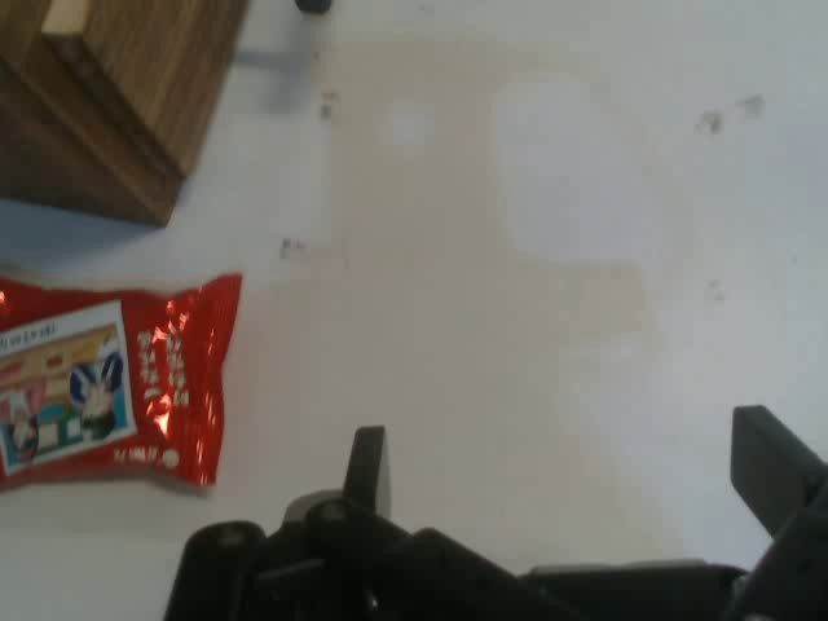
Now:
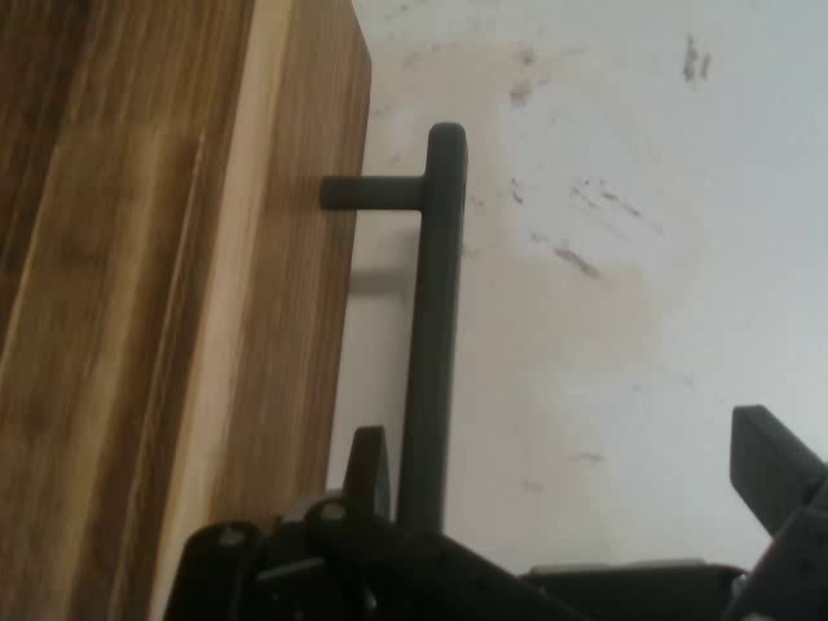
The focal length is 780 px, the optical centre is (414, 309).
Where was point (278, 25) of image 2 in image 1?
out of view
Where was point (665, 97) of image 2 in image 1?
out of view
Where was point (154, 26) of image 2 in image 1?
out of view
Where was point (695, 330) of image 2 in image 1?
out of view
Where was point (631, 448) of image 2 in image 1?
out of view
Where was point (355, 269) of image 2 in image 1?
out of view
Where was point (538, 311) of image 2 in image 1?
out of view
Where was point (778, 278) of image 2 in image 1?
out of view
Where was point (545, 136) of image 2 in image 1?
out of view
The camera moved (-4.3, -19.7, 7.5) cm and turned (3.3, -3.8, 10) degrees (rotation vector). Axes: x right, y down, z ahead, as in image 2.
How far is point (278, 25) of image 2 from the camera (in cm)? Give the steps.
Same point in image 1: out of view, so can't triangulate
Depth by eye ≈ 25.6 cm
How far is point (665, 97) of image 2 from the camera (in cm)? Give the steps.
Same point in image 1: out of view, so can't triangulate
Depth by eye ≈ 36.5 cm
